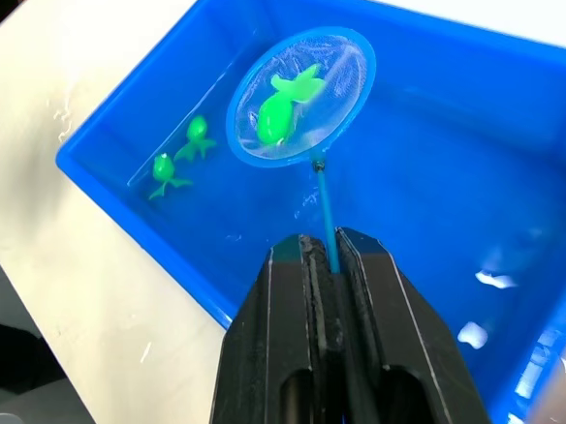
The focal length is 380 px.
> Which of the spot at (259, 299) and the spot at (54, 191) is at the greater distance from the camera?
the spot at (54, 191)
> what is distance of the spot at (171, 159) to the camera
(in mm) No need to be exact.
308 millimeters
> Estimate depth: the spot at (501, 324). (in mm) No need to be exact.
184 millimeters
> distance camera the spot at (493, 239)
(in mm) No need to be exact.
199 millimeters
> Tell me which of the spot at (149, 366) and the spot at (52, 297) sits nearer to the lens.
the spot at (149, 366)
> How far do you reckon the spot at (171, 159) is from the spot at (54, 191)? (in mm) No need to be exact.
158 millimeters
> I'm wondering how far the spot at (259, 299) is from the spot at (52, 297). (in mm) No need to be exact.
322 millimeters
